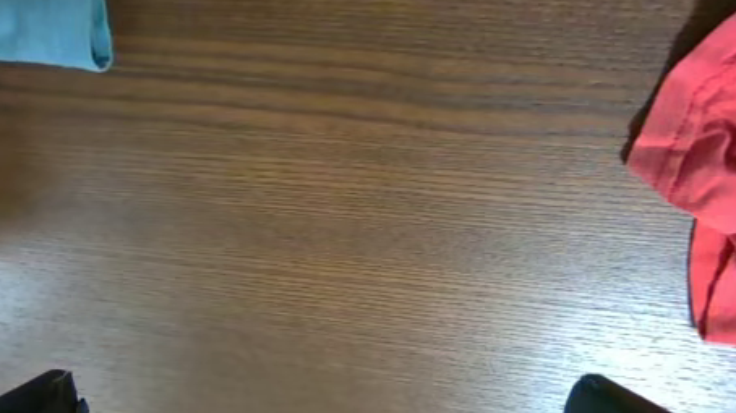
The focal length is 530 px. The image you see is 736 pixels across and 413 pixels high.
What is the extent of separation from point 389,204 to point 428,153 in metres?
0.028

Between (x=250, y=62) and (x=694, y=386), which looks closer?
(x=250, y=62)

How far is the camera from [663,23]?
0.664ft

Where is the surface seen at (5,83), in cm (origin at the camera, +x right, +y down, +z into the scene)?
(-17.2, -5.9, 23.5)

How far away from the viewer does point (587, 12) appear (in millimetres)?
204

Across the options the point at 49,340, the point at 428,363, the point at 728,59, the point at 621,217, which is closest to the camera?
the point at 728,59

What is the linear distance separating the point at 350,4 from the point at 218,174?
9.4 cm

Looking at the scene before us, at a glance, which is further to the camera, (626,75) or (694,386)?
(694,386)

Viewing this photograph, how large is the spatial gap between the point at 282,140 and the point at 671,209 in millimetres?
162

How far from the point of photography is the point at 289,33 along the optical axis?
8.51 inches

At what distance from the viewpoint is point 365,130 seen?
0.224 meters

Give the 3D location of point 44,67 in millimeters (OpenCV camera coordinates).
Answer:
(-150, -65, 230)

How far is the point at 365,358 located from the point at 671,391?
0.136 m

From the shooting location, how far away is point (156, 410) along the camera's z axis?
278 mm

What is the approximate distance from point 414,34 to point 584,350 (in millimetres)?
156

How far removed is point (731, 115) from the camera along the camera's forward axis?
0.665 ft

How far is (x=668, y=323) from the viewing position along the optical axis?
0.768ft

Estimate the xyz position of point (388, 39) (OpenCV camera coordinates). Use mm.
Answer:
(8, -67, 213)

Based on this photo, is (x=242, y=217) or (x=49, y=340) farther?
(x=49, y=340)

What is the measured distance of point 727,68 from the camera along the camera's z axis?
197mm

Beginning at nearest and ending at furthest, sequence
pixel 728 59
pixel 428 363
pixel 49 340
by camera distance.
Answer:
pixel 728 59
pixel 428 363
pixel 49 340

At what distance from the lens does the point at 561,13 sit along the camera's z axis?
20.5 cm
